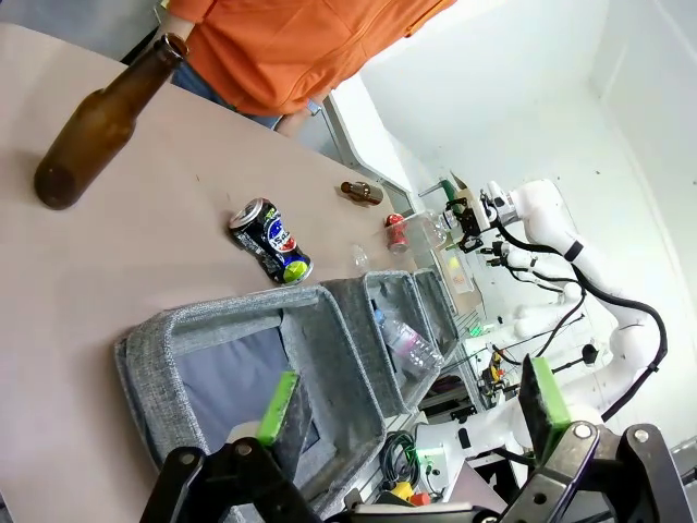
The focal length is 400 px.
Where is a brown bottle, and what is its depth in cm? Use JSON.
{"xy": [100, 125], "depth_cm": 23.8}
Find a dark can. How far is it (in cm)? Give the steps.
Location: (257, 231)
Edge pixels: (241, 210), (306, 277)
Size in pixels = sqrt((306 - 241)**2 + (277 - 210)**2) = 93 px
Physical size ~ 12.9 cm
Distance from the camera = focal length * physical size / size in pixels = 400 * 12.9 / 93 = 55.5 cm
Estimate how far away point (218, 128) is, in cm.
58.2
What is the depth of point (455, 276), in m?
2.56
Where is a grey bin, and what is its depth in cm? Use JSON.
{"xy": [320, 349], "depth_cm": 52.9}
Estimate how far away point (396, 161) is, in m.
1.88
